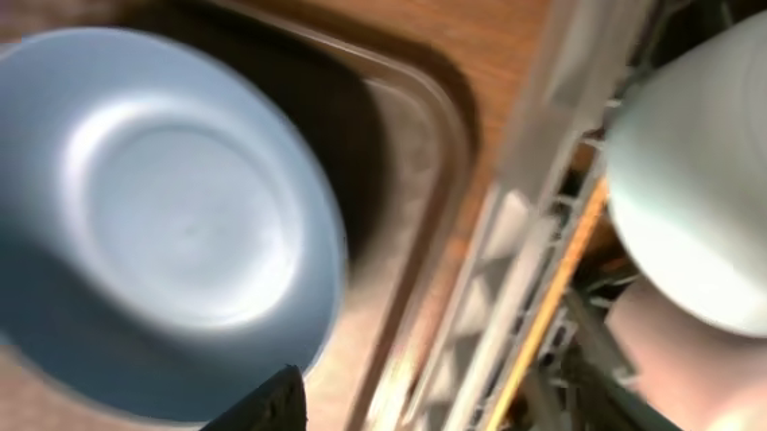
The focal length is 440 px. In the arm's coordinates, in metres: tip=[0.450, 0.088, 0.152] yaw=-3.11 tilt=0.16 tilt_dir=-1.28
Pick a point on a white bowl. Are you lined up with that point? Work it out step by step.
White bowl: at (742, 160)
Spot straight below the gripper: (440, 224)
Error right in the image ≈ 0.090 m
Error up in the image ≈ 0.047 m
Image right, in the arm's axes = (cos(yaw), sin(yaw)) = (cos(-3.11), sin(-3.11)) = (-1.000, -0.032)
Image up, in the arm's axes = (-sin(yaw), cos(yaw)) = (0.032, -1.000)
Move = error right × image right + error up × image up = 0.090 × (-1.000, -0.032) + 0.047 × (0.032, -1.000) = (-0.088, -0.050) m
Target = tip + move = (0.450, 0.088) + (-0.088, -0.050) = (0.362, 0.038) m
Distance to move = √((-0.088)² + (-0.050)²) = 0.101 m
Lined up (within 0.02 m)? 0.101 ≥ 0.02, so no
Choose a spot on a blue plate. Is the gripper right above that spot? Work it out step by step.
Blue plate: at (161, 230)
Spot straight below the gripper: (440, 224)
Error right in the image ≈ -0.166 m
Error up in the image ≈ -0.006 m
Image right, in the arm's axes = (cos(yaw), sin(yaw)) = (cos(-3.11), sin(-3.11)) = (-1.000, -0.032)
Image up, in the arm's axes = (-sin(yaw), cos(yaw)) = (0.032, -1.000)
Move = error right × image right + error up × image up = -0.166 × (-1.000, -0.032) + (-0.006) × (0.032, -1.000) = (0.166, 0.011) m
Target = tip + move = (0.450, 0.088) + (0.166, 0.011) = (0.616, 0.099) m
Distance to move = √(0.166² + 0.011²) = 0.166 m
Lined up (within 0.02 m)? 0.166 ≥ 0.02, so no
